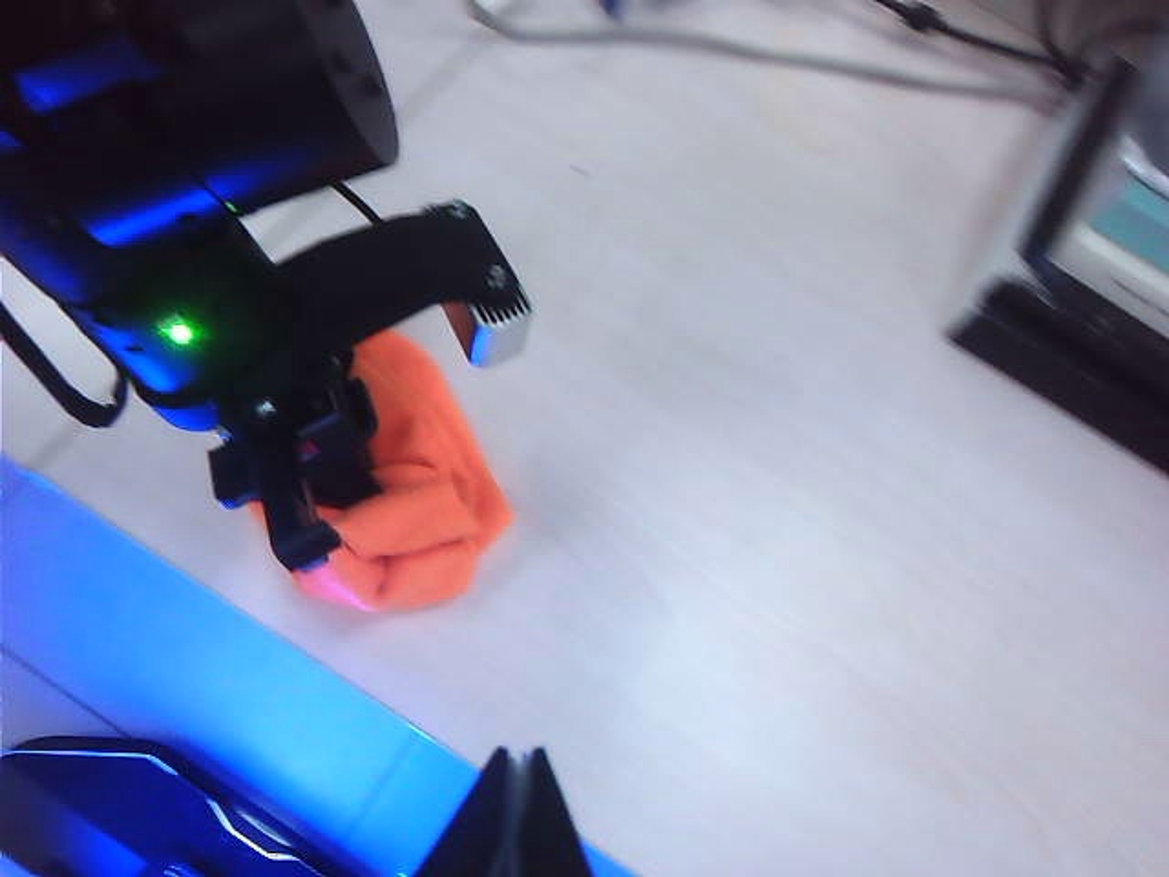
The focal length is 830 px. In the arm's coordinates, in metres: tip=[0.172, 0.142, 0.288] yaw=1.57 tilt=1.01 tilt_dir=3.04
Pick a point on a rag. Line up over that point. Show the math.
Rag: at (421, 492)
Going straight down, the gripper lands at: (470, 817)
Offset right in the image ≈ -0.030 m
Offset up in the image ≈ 0.115 m
Image right, in the arm's axes = (cos(yaw), sin(yaw)) = (cos(1.57), sin(1.57)) = (0.001, 1.000)
Image up, in the arm's axes = (-sin(yaw), cos(yaw)) = (-1.000, 0.001)
Move = offset right × image right + offset up × image up = -0.030 × (0.001, 1.000) + 0.115 × (-1.000, 0.001) = (-0.115, -0.030) m
Goal = tip + move = (0.172, 0.142) + (-0.115, -0.030) = (0.057, 0.112) m
Distance to move = √((-0.115)² + (-0.030)²) = 0.119 m
Lined up before moving (within 0.02 m)? 0.119 ≥ 0.02, so no
